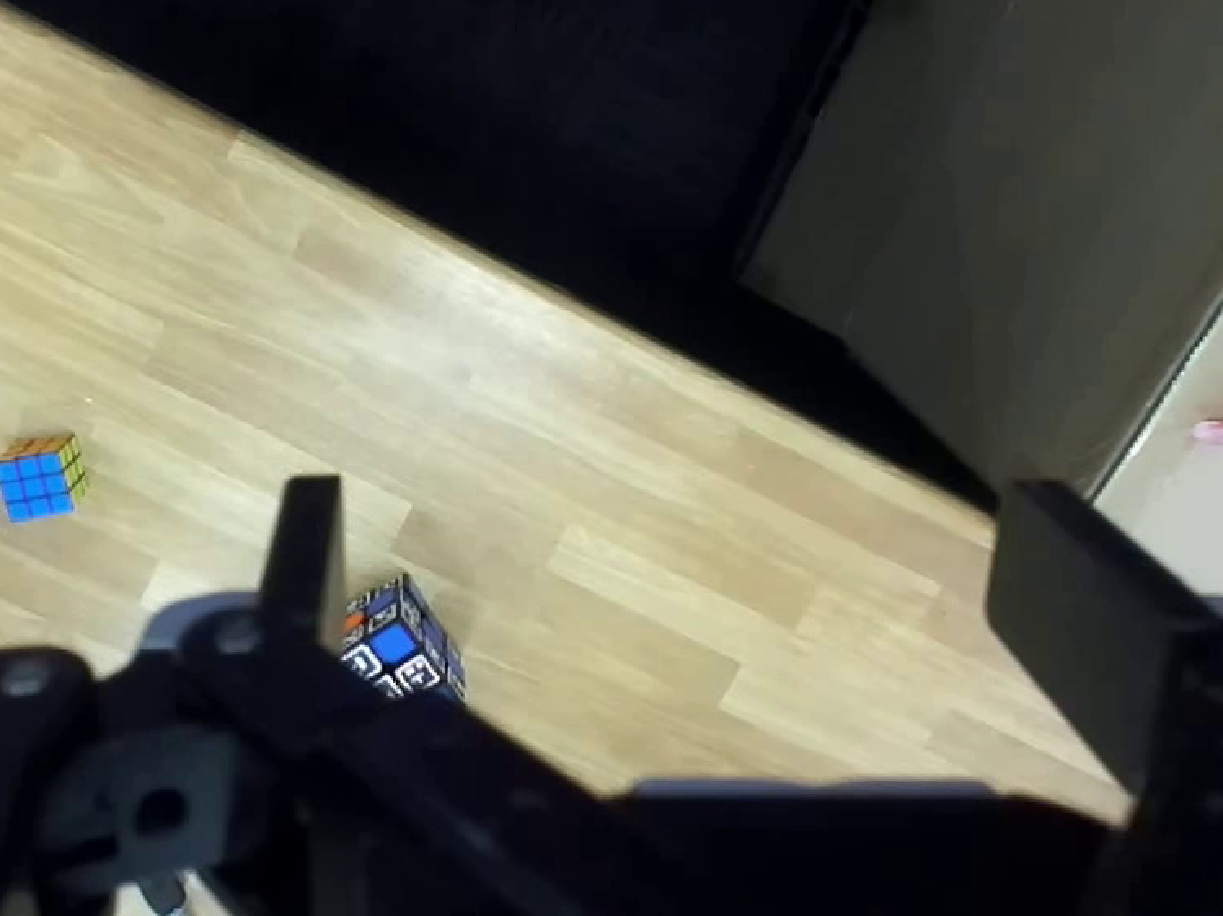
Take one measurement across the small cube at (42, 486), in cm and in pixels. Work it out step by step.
True size ≈ 3.5 cm
Edges: (33, 439), (49, 516)
Size in pixels = √((49 - 33)² + (516 - 439)²) = 79 px
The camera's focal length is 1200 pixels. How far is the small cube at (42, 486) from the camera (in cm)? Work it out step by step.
Depth = focal length × true size / size in pixels = 1200 × 3.5 / 79 = 53.2 cm
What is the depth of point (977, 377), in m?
0.65
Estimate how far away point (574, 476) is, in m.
0.57
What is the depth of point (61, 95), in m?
0.53
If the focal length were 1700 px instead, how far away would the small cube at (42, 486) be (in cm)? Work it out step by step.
Depth = focal length × true size / size in pixels = 1700 × 3.5 / 79 = 75.3 cm
